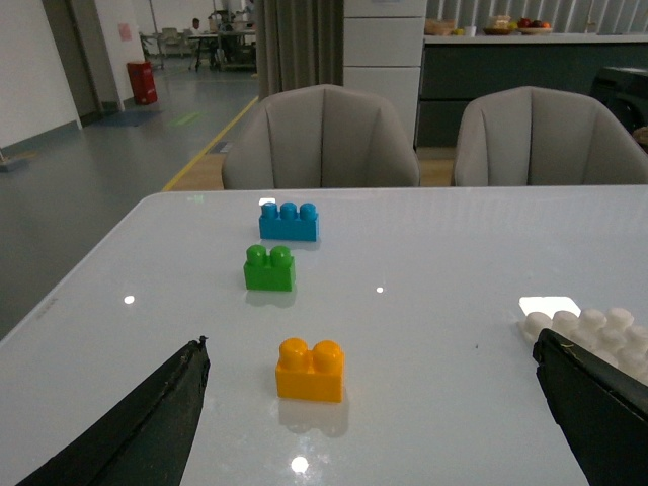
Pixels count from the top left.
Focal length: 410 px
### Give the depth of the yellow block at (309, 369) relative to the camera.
about 14.9 inches

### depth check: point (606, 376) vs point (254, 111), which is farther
point (254, 111)

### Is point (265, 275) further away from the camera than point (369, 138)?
no

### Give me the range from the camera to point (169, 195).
about 34.0 inches

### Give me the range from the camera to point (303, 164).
about 42.3 inches

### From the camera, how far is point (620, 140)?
about 39.4 inches

